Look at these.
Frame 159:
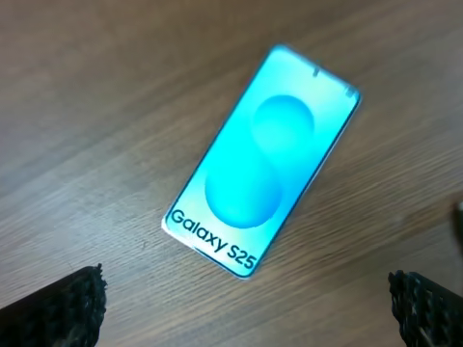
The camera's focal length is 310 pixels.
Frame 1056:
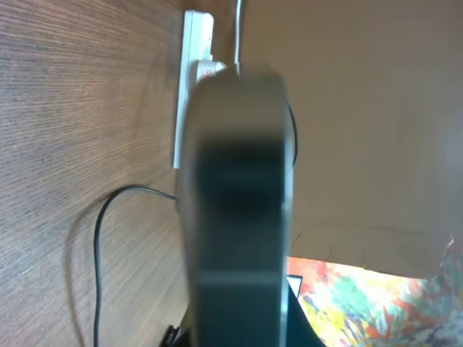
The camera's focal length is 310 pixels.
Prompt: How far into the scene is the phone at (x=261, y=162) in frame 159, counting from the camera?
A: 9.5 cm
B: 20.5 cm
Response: B

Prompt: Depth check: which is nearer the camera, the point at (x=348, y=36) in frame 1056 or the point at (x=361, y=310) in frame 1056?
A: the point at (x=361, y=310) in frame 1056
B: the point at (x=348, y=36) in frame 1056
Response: B

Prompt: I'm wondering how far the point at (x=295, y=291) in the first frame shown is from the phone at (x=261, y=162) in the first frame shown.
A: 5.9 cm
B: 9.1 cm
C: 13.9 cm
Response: B

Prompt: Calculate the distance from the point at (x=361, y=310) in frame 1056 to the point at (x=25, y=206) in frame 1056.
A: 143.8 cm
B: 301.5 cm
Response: B

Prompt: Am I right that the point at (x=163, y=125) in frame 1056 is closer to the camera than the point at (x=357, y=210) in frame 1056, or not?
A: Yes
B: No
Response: A

